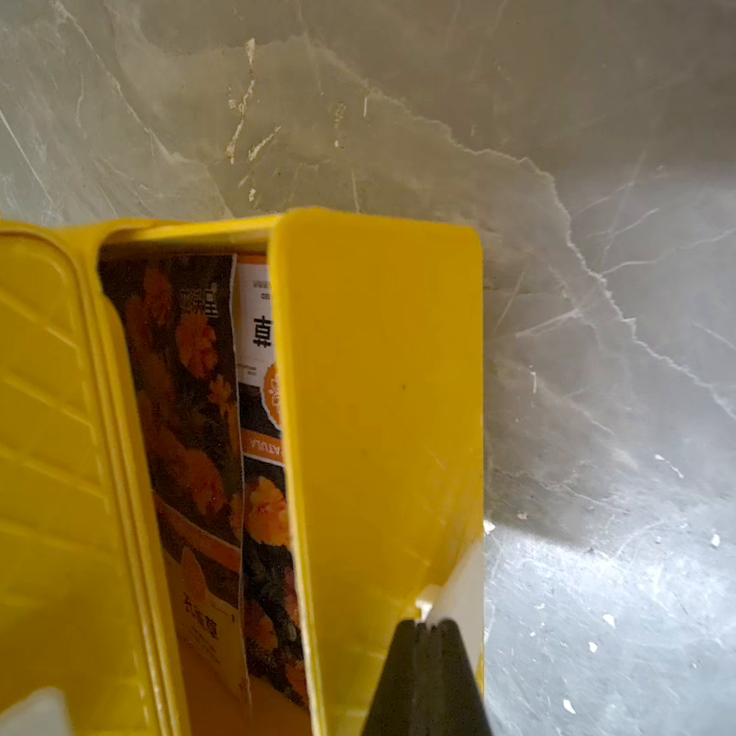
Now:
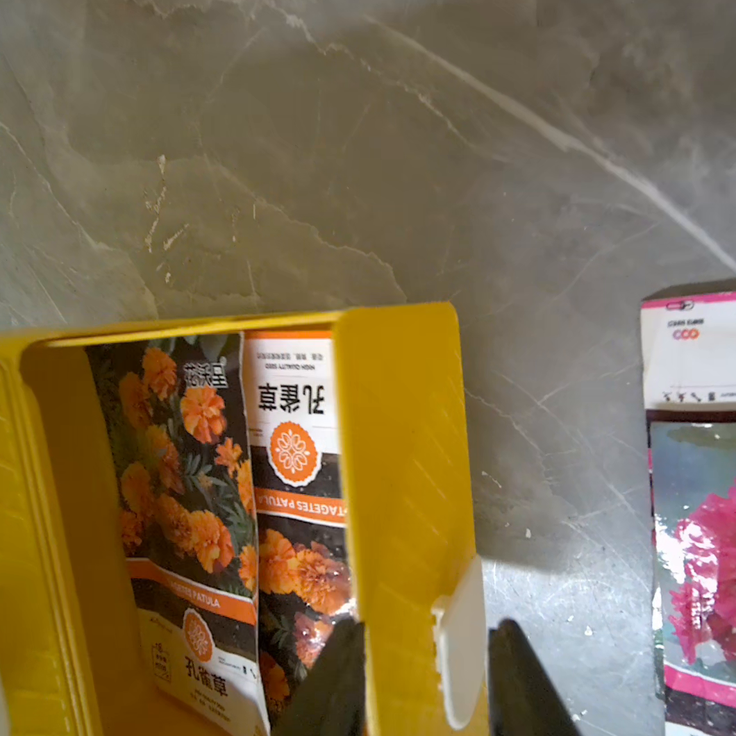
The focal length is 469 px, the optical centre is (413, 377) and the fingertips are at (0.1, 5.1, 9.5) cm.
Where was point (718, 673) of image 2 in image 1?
out of view
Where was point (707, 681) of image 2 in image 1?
out of view
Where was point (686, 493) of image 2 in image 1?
out of view
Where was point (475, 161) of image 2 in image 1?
[708, 15]
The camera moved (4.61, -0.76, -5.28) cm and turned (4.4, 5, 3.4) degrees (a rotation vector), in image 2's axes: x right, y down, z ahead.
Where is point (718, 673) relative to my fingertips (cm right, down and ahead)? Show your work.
In image 1: out of view, so can't triangulate
Depth by eye: about 20.1 cm
Right of the camera: about 13.1 cm
Down from the camera: about 11.9 cm
From the fingertips = (right, down, depth) - fingertips = (13.1, 11.9, 20.1) - (0.1, 5.1, 9.5) = (13.0, 6.8, 10.6) cm
Would the fingertips close on that exact spot? no
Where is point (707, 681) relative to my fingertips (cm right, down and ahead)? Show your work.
In image 1: out of view, so can't triangulate
Depth by eye: about 20.4 cm
Right of the camera: about 12.8 cm
Down from the camera: about 12.4 cm
From the fingertips = (right, down, depth) - fingertips = (12.8, 12.4, 20.4) - (0.1, 5.1, 9.5) = (12.7, 7.3, 10.9) cm
Would the fingertips close on that exact spot? no
